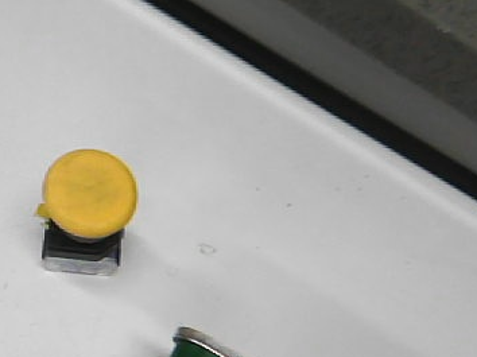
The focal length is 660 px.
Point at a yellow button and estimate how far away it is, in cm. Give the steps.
Pixel: (90, 189)
Opposite edges: (45, 178), (135, 209)
Size in pixels = sqrt((135 - 45)^2 + (209 - 178)^2) = 95 px
Physical size: about 3.8 cm
Distance = focal length * physical size / size in pixels = 660 * 3.8 / 95 = 26.4 cm
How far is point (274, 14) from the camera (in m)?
0.357
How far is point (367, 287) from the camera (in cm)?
36.5
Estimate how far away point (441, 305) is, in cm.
37.2
